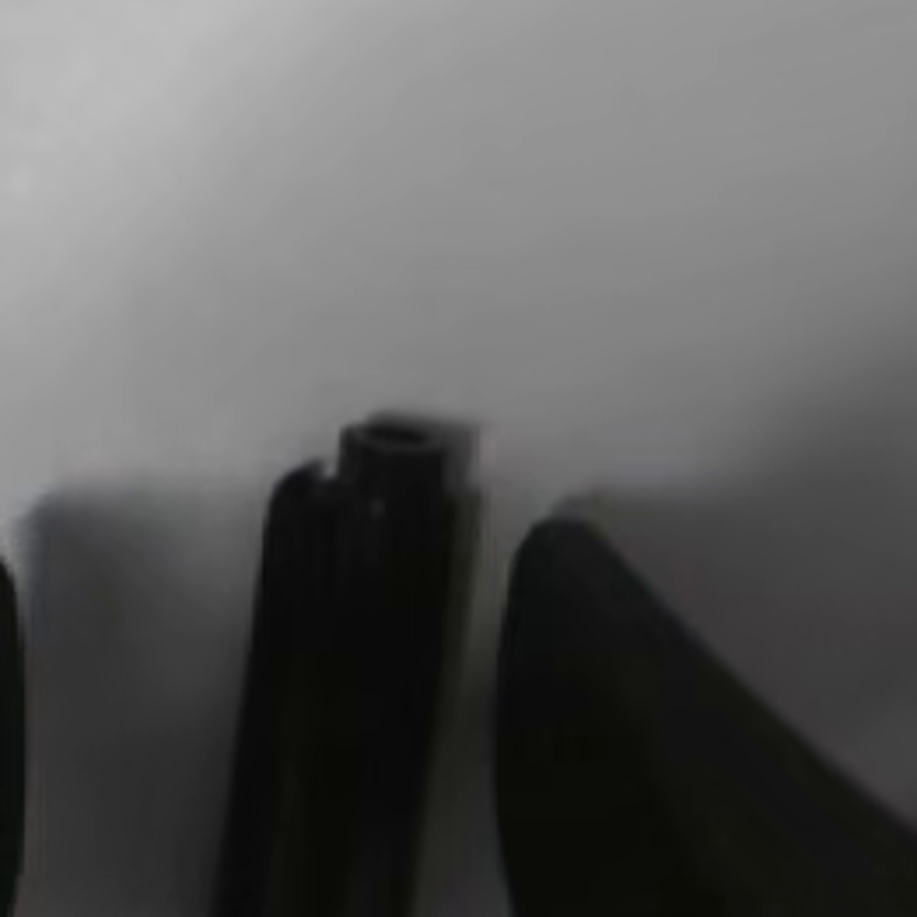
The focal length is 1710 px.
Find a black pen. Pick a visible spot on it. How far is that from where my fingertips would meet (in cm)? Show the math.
Where the fingertips would meet: at (263, 666), depth ~ 12.1 cm
Black pen: at (341, 719), depth ~ 11.9 cm
Ahead = object depth - fingertip depth = 11.9 - 12.1 = -0.2 cm
Right of the fingertips ~ 0.5 cm
Down from the fingertips ~ 0.3 cm
Total distance = sqrt(ahead**2 + right**2 + down**2) = sqrt((-0.2)**2 + 0.5**2 + 0.3**2) = 0.6 cm
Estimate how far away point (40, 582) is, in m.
0.129
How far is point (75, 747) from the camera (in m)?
0.131
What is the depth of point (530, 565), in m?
0.112
